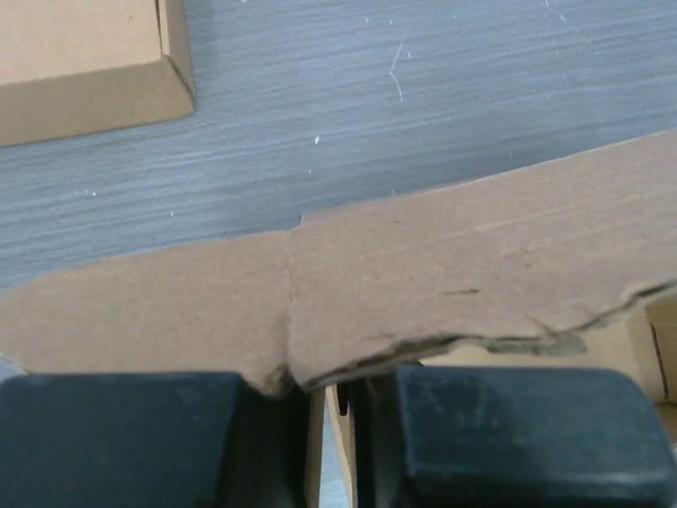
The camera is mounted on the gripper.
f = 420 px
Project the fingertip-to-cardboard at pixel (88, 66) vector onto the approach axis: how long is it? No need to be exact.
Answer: Approx. 20 cm
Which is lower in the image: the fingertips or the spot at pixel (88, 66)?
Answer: The fingertips
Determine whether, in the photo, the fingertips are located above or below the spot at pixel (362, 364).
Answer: Above
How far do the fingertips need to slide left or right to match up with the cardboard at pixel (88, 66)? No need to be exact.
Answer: 17 cm left
